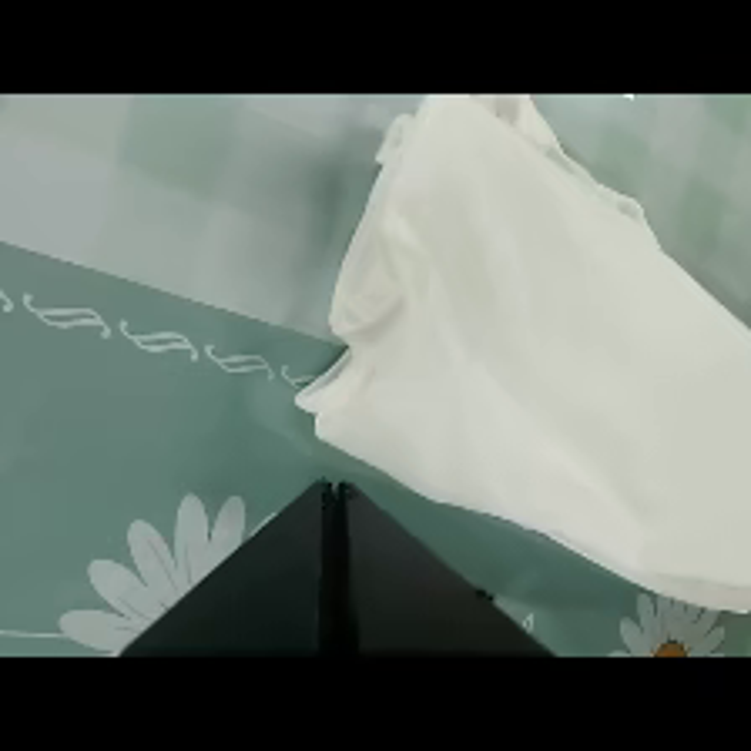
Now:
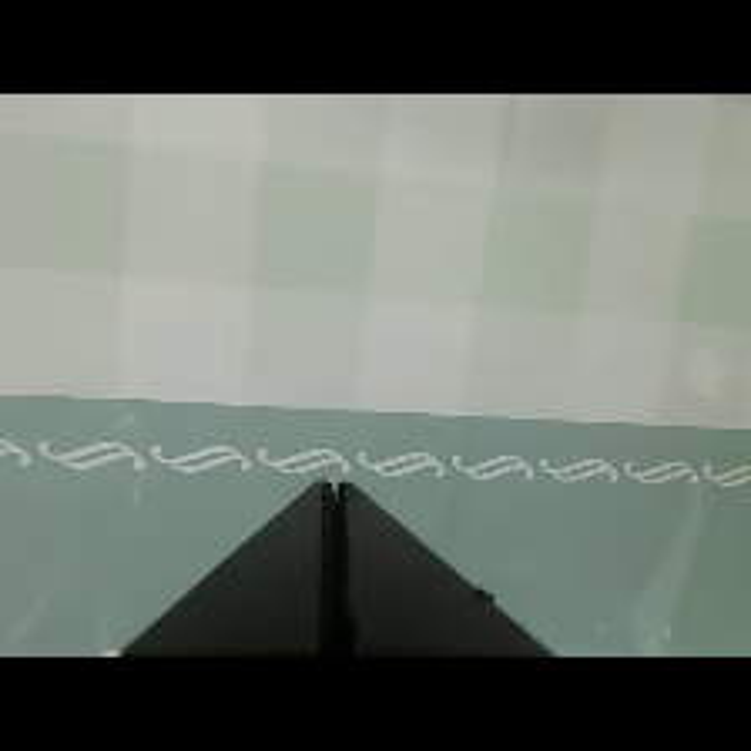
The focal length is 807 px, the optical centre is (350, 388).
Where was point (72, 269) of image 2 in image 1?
[177, 185]
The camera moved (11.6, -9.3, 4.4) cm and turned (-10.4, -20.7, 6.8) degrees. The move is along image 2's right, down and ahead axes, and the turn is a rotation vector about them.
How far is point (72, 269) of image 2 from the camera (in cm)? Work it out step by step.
In image 1: (177, 185)
Lens distortion: small
Corrected for the turn = (177, 185) rotated by (10.4, 20.7, -6.8) degrees = (438, 30)
Shift in x = 438 - 72 = 366 px
Pixels from centre = 438 - 350 = 88 px
Depth = (focal length * move right - pixels from centre * move ahead) / shift = (807 * 11.6 - 88 * 4.4) / 366 = (9361.2 - 387.2) / 366 = 8974 / 366 = 24.5 cm
